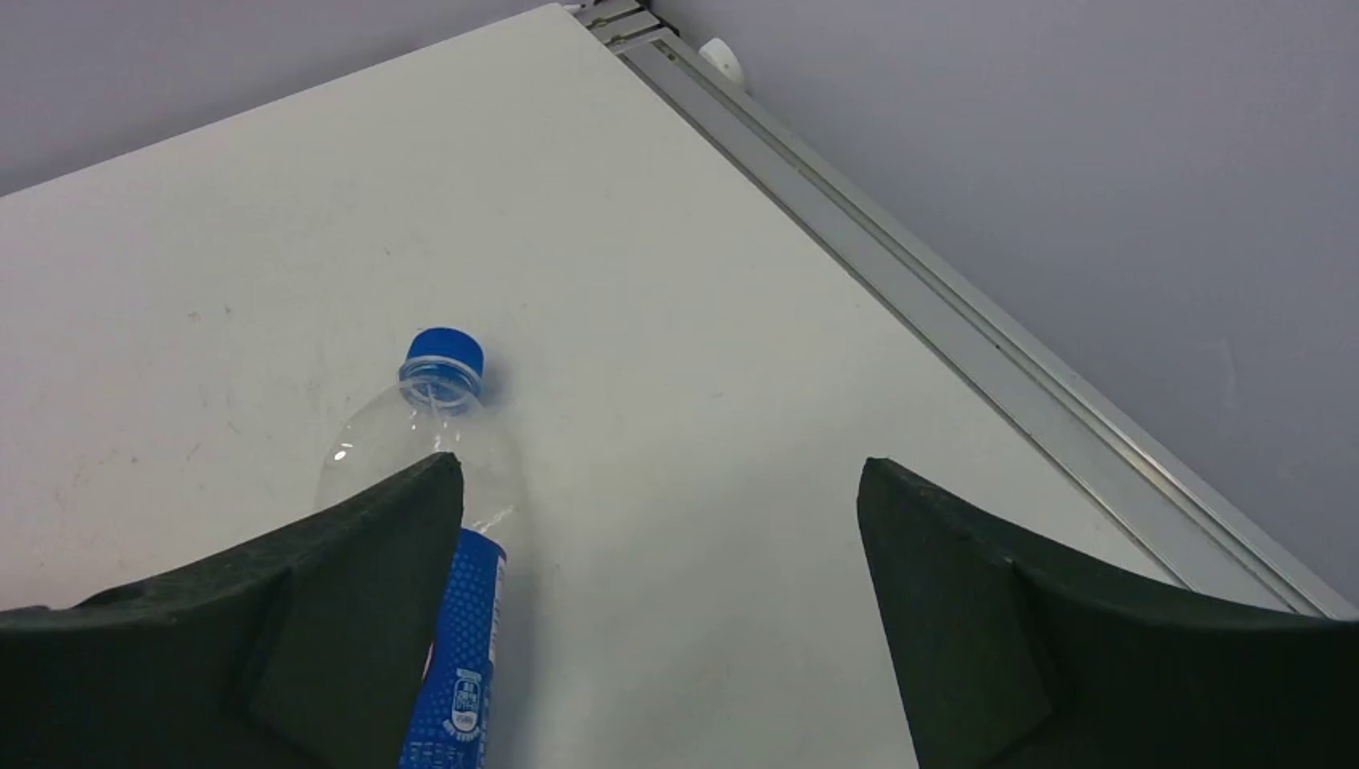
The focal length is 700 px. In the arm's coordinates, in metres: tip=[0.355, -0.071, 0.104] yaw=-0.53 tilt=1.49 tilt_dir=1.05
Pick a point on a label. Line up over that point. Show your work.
Label: pixel (446, 737)
Spot straight below the gripper: (688, 618)
Offset right in the image ≈ -0.062 m
Offset up in the image ≈ -0.043 m
Image right, in the arm's axes = (cos(yaw), sin(yaw)) = (cos(-0.53), sin(-0.53)) = (0.863, -0.506)
Image up, in the arm's axes = (-sin(yaw), cos(yaw)) = (0.506, 0.863)
Move = offset right × image right + offset up × image up = -0.062 × (0.863, -0.506) + (-0.043) × (0.506, 0.863) = (-0.075, -0.006) m
Goal = tip + move = (0.355, -0.071) + (-0.075, -0.006) = (0.280, -0.077) m
Distance to move = √((-0.075)² + (-0.006)²) = 0.075 m
Lined up before moving (within 0.02 m)? 0.075 ≥ 0.02, so no
